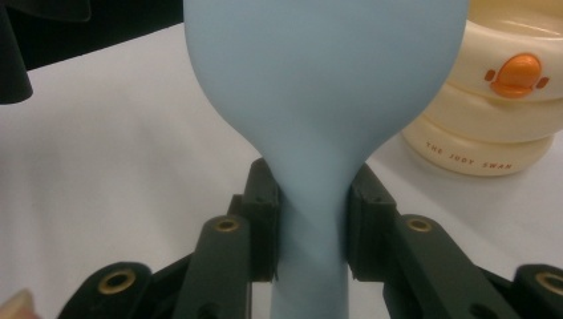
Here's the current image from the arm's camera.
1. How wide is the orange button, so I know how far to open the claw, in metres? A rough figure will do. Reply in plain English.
The width across the orange button works out to 0.02 m.
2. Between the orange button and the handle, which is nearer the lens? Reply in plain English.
The handle and the orange button differ in depth, and the closer of them is the handle.
